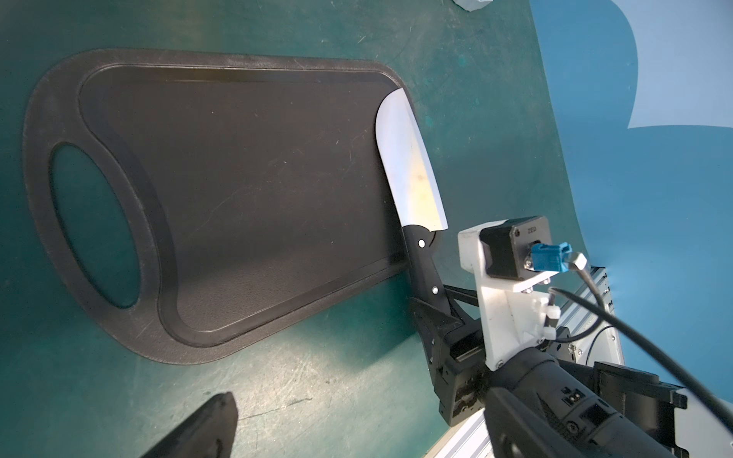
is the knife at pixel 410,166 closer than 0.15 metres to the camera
No
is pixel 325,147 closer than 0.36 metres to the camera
Yes
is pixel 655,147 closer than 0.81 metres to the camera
Yes
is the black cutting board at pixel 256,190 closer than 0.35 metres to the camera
Yes
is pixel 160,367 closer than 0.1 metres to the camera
No
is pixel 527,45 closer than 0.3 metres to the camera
No
